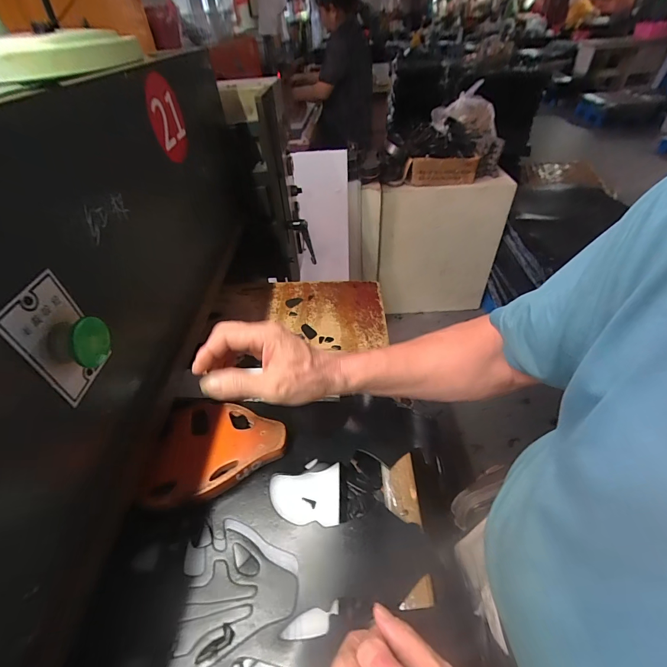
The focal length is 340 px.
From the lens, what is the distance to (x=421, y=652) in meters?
0.252

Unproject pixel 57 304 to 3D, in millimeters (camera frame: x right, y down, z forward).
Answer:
(-212, -22, 265)

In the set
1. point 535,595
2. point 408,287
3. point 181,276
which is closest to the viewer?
point 535,595

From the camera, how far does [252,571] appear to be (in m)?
0.316

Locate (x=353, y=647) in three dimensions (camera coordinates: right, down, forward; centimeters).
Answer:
(1.5, 23.3, 25.6)

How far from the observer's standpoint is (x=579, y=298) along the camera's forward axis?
0.276m

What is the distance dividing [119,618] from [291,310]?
0.452 metres

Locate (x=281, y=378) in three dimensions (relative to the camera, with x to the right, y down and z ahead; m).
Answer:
(-0.047, 0.040, 0.310)

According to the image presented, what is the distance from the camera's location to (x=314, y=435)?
0.446 meters

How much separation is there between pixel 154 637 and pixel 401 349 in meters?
0.334

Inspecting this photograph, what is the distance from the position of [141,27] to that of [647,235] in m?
1.916

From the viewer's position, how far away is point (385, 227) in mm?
1603

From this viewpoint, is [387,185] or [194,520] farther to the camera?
[387,185]

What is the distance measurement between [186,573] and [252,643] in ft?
0.281

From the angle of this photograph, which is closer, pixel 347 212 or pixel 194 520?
pixel 194 520

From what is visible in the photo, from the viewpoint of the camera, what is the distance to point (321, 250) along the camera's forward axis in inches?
62.84

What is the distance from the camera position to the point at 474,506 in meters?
0.413

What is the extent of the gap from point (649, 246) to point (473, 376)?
0.195 metres

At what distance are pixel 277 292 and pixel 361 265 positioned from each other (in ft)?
3.645

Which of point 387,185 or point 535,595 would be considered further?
point 387,185

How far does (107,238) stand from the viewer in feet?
1.772

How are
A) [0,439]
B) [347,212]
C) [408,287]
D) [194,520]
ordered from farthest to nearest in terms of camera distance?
1. [408,287]
2. [347,212]
3. [0,439]
4. [194,520]

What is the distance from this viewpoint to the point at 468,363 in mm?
378
